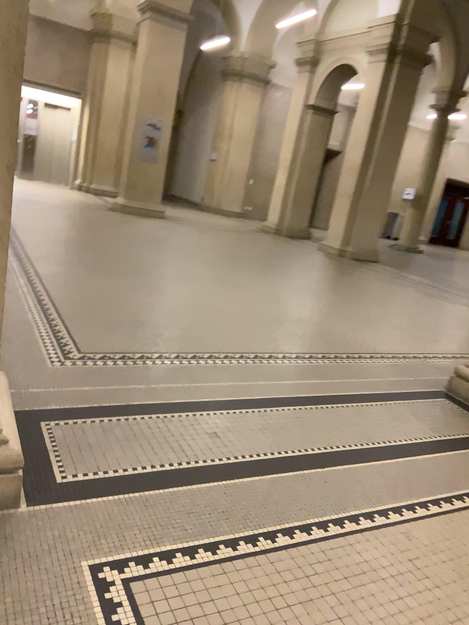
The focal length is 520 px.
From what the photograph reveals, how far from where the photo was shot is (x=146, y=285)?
498 centimetres

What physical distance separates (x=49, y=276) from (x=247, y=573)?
3.63 metres

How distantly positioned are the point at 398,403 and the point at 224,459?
1.54 m

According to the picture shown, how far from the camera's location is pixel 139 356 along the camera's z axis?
3309mm

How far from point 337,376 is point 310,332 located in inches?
37.1

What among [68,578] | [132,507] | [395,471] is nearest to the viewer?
[68,578]

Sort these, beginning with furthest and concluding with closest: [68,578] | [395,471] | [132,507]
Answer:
[395,471]
[132,507]
[68,578]

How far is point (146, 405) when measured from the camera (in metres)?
2.68

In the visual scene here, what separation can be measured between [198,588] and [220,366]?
1.89 m

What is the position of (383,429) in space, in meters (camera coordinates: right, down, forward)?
(0.85, 0.70, 2.94)

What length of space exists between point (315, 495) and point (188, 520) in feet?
1.95

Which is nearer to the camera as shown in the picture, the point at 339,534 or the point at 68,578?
the point at 68,578

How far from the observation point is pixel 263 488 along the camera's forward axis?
7.10 ft

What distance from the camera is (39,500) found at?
1820mm

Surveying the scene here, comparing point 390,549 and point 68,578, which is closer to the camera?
point 68,578

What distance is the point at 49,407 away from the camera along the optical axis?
2455 millimetres

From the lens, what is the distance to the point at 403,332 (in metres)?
4.97

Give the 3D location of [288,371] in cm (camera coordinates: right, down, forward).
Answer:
(37, 45, 355)

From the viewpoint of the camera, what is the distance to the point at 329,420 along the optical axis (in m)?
2.96

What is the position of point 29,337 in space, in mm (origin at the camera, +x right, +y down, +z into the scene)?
(-1281, 196, 3264)

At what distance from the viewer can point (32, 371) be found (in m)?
2.80

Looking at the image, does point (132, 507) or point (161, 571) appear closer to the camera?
point (161, 571)

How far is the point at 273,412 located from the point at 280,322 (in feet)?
6.06
